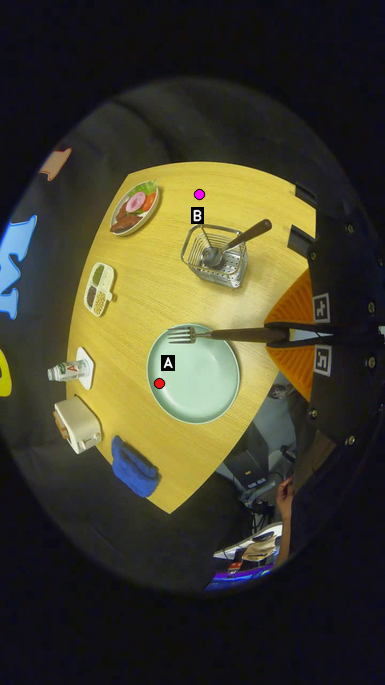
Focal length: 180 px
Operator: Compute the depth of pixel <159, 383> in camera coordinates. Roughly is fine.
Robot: 36 cm
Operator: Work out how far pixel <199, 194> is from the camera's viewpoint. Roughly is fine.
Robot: 32 cm
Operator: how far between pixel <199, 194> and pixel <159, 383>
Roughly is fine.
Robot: 46 cm
